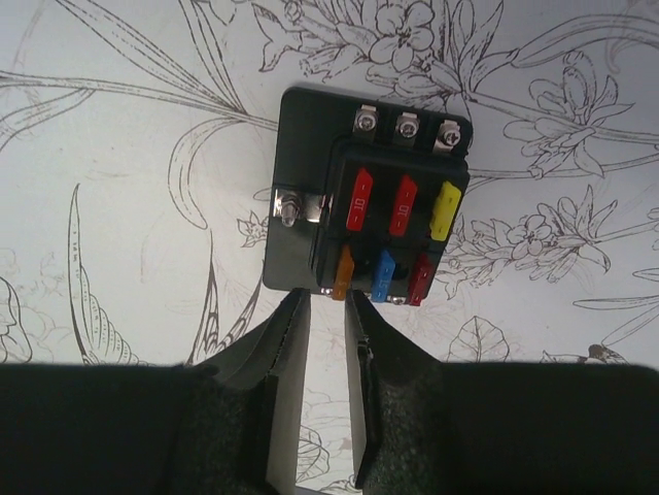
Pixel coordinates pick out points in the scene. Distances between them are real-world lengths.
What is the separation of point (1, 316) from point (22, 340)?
1.6 cm

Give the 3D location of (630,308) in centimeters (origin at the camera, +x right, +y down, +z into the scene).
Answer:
(15.0, 3.0, 20.2)

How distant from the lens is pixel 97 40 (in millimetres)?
132

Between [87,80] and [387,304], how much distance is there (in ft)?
0.49

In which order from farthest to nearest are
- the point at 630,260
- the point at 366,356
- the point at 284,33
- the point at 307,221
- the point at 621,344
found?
the point at 621,344 → the point at 630,260 → the point at 307,221 → the point at 284,33 → the point at 366,356

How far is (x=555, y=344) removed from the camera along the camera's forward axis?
213 mm

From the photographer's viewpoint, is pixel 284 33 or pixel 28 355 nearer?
pixel 284 33

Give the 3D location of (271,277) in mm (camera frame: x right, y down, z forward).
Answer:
(-27, 13, 181)

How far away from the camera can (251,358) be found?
8.2cm

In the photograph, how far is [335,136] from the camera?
146 mm

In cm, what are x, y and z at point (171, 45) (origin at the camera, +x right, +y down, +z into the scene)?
(-5.4, -6.8, 13.4)

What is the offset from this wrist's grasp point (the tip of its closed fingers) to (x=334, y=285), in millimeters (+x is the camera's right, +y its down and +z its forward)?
(6, -4, 7)

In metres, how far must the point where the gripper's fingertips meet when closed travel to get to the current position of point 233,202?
0.05

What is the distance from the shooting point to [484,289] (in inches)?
7.54

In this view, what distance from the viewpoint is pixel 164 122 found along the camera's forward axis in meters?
0.15

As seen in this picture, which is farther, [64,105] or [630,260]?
[630,260]

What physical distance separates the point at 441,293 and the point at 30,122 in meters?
0.18

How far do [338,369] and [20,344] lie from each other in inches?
6.27

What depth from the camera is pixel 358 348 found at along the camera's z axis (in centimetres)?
9.5

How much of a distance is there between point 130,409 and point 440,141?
0.446 ft

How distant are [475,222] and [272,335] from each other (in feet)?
0.37

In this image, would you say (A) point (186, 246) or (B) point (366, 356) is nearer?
(B) point (366, 356)

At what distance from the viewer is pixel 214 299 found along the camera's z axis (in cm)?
18.8

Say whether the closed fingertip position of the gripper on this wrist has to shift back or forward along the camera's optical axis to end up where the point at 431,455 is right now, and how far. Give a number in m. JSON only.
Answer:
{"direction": "back", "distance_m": 0.106}

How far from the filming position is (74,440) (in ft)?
0.10

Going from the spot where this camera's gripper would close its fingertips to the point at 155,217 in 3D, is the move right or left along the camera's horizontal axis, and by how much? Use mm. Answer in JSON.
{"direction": "left", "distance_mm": 67}

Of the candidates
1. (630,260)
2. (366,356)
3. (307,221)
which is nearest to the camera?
(366,356)
